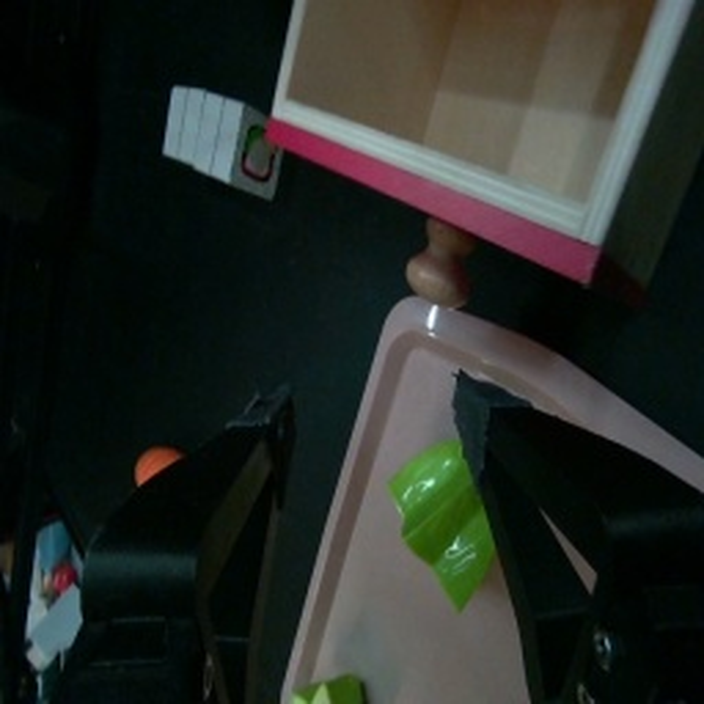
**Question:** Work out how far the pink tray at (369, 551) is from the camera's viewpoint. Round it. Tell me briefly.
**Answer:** 23 centimetres or so.

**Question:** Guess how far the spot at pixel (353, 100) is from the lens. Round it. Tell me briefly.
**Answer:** 17 centimetres, roughly.

